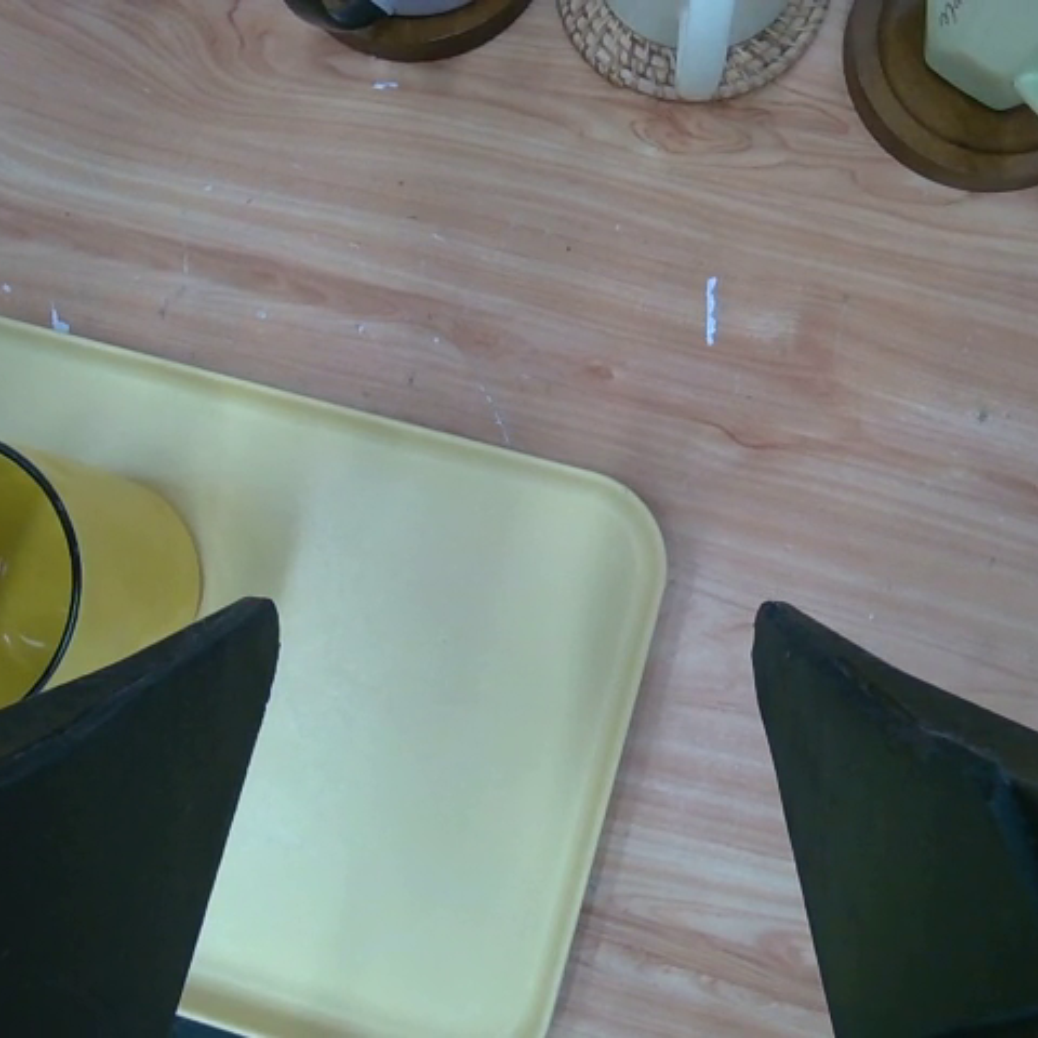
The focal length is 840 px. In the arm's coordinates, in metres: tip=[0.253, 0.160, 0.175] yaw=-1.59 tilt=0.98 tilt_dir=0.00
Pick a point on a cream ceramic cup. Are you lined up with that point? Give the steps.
Cream ceramic cup: at (695, 37)
Where the gripper would land, going straight down: (544, 618)
Error right in the image ≈ 0.049 m
Error up in the image ≈ 0.176 m
Image right, in the arm's axes = (cos(yaw), sin(yaw)) = (cos(-1.59), sin(-1.59)) = (-0.019, -1.000)
Image up, in the arm's axes = (-sin(yaw), cos(yaw)) = (1.000, -0.019)
Move = error right · image right + error up · image up = 0.049 · (-0.019, -1.000) + 0.176 · (1.000, -0.019) = (0.175, -0.052) m
Target = tip + move = (0.253, 0.160) + (0.175, -0.052) = (0.428, 0.108) m
Length of the move = √(0.175² + (-0.052)²) = 0.183 m
Lined up (within 0.02 m)? 0.183 ≥ 0.02, so no
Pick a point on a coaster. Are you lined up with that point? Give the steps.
Coaster: at (632, 63)
Where the gripper would land, going straight down: (544, 618)
Error right in the image ≈ 0.034 m
Error up in the image ≈ 0.211 m
Image right, in the arm's axes = (cos(yaw), sin(yaw)) = (cos(-1.59), sin(-1.59)) = (-0.019, -1.000)
Image up, in the arm's axes = (-sin(yaw), cos(yaw)) = (1.000, -0.019)
Move = error right · image right + error up · image up = 0.034 · (-0.019, -1.000) + 0.211 · (1.000, -0.019) = (0.210, -0.038) m
Target = tip + move = (0.253, 0.160) + (0.210, -0.038) = (0.463, 0.122) m
Length of the move = √(0.210² + (-0.038)²) = 0.213 m
Lined up (within 0.02 m)? 0.213 ≥ 0.02, so no
